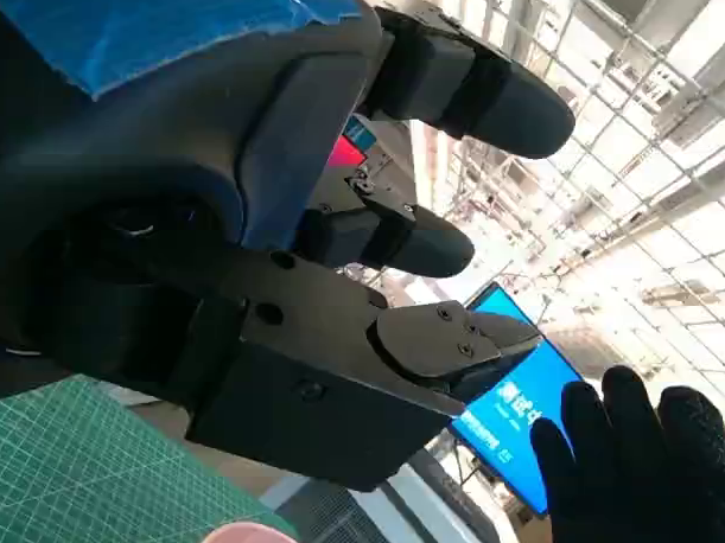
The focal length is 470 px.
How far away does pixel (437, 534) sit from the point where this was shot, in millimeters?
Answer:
The depth of pixel (437, 534) is 963 mm.
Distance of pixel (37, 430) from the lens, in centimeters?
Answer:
The estimated depth of pixel (37, 430) from the camera is 33 cm.
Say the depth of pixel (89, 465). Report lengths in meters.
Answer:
From the lens, pixel (89, 465) is about 0.35 m away.
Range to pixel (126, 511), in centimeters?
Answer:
The distance between the lens and pixel (126, 511) is 35 cm.
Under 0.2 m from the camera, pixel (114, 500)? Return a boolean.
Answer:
False
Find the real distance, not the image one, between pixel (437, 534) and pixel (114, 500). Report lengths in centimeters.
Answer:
Pixel (114, 500) lies at a distance from pixel (437, 534) of about 80 cm.
